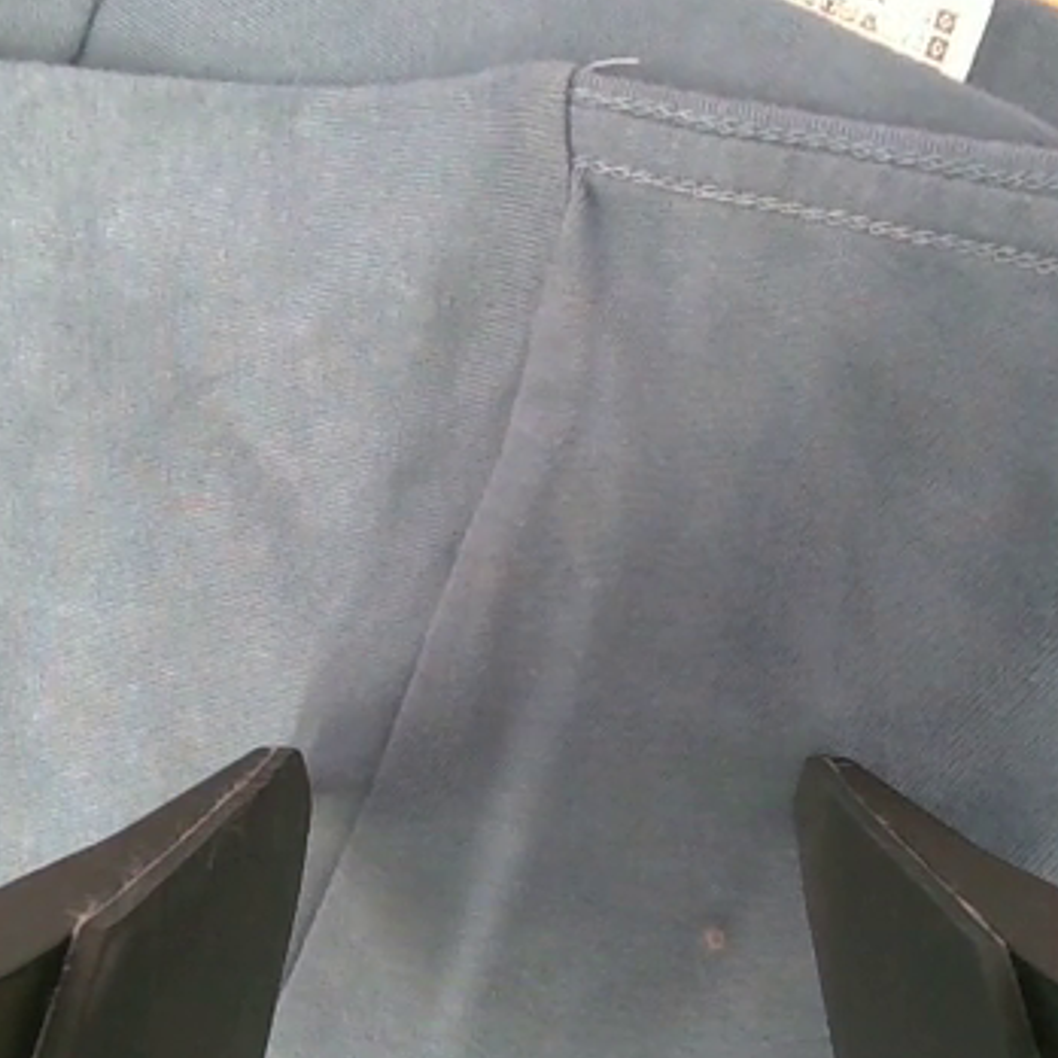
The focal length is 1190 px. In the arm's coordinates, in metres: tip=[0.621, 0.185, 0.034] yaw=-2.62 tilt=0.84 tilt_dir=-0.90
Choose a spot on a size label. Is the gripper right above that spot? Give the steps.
Size label: pixel (898, 1)
Going straight down, the gripper lands at: (554, 771)
Error right in the picture ≈ 0.041 m
Error up in the picture ≈ 0.094 m
Picture right, in the arm's axes = (cos(yaw), sin(yaw)) = (cos(-2.62), sin(-2.62)) = (-0.867, -0.498)
Picture up, in the arm's axes = (-sin(yaw), cos(yaw)) = (0.498, -0.867)
Move = error right × picture right + error up × picture up = 0.041 × (-0.867, -0.498) + 0.094 × (0.498, -0.867) = (0.011, -0.102) m
Goal = tip + move = (0.621, 0.185) + (0.011, -0.102) = (0.632, 0.083) m
Distance to move = √(0.011² + (-0.102)²) = 0.103 m
Lined up (within 0.02 m)? 0.103 ≥ 0.02, so no
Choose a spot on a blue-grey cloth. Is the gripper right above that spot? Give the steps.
Blue-grey cloth: pixel (551, 442)
Going straight down, the gripper lands at: (554, 771)
Error right in the picture ≈ -0.001 m
Error up in the picture ≈ 0.043 m
Picture right, in the arm's axes = (cos(yaw), sin(yaw)) = (cos(-2.62), sin(-2.62)) = (-0.867, -0.498)
Picture up, in the arm's axes = (-sin(yaw), cos(yaw)) = (0.498, -0.867)
Move = error right × picture right + error up × picture up = -0.001 × (-0.867, -0.498) + 0.043 × (0.498, -0.867) = (0.022, -0.037) m
Goal = tip + move = (0.621, 0.185) + (0.022, -0.037) = (0.643, 0.148) m
Distance to move = √(0.022² + (-0.037)²) = 0.043 m
Lined up (within 0.02 m)? 0.043 ≥ 0.02, so no
